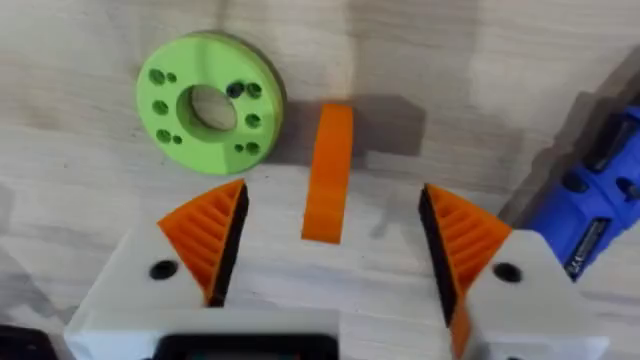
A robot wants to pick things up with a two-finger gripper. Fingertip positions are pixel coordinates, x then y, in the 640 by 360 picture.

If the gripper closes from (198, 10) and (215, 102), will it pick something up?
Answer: Yes

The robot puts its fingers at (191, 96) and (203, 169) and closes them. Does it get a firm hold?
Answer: No

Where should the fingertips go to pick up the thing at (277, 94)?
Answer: [[146, 36], [213, 100]]

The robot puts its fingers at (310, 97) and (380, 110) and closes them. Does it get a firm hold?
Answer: No

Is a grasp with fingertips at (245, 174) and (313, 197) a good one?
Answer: No

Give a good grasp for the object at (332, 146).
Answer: [[290, 170], [368, 181]]

